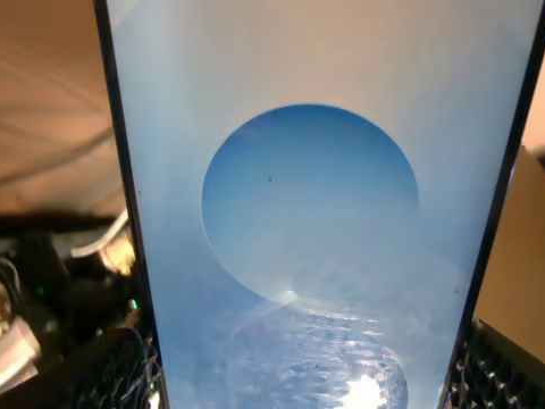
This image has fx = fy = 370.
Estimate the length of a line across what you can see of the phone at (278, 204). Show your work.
Actual size ~ 8.1 cm
Edges: (128, 204), (501, 204)
Size in pixels = 501 - 128 = 373 px
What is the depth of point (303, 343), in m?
0.093
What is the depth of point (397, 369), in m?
0.096
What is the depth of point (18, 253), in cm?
45.9
